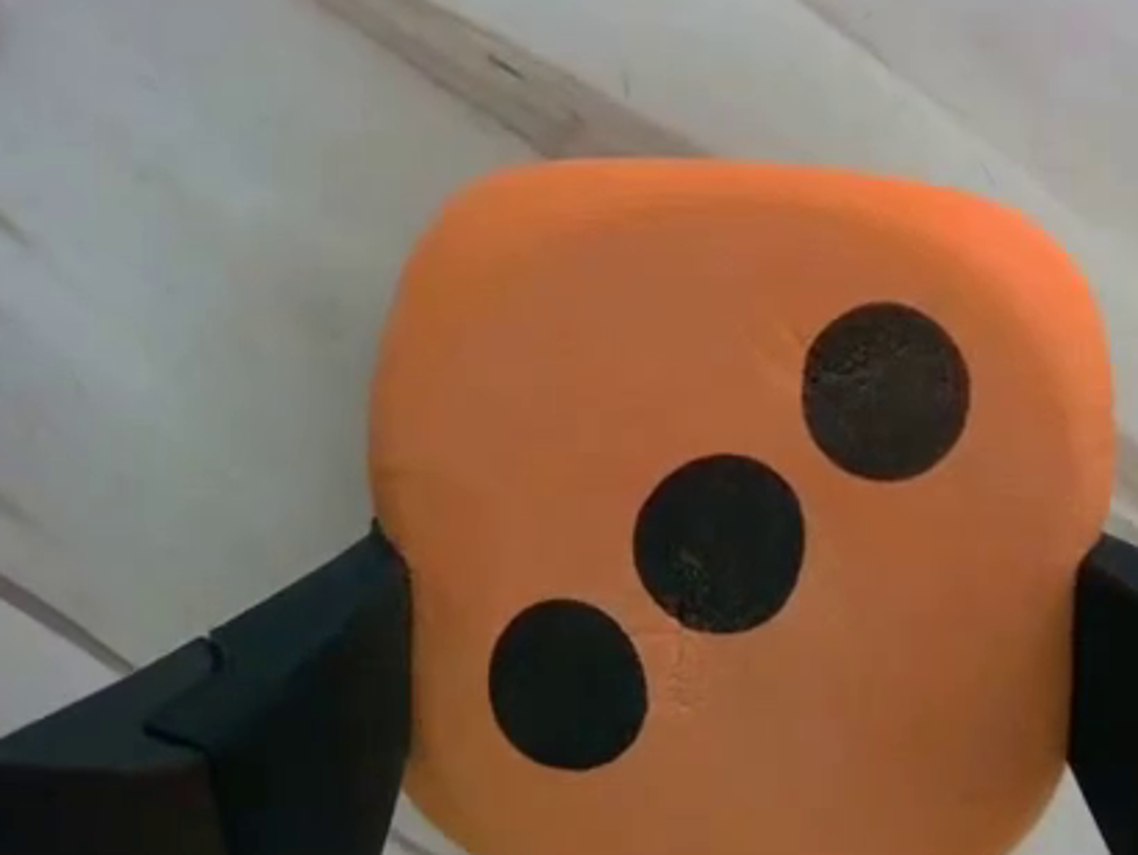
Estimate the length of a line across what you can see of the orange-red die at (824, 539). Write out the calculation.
Actual size: about 7.0 cm
Opposite edges: (392, 539), (1092, 539)
Size in pixels = 1092 - 392 = 700 px
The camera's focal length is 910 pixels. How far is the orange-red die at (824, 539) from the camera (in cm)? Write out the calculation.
Depth = focal length * actual size / size in pixels = 910 * 7.0 / 700 = 9.1 cm
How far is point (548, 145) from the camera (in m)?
0.167
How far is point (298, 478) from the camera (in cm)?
16.4
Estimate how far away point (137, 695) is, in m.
0.065
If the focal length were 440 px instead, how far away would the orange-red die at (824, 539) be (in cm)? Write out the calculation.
Depth = focal length * actual size / size in pixels = 440 * 7.0 / 700 = 4.4 cm
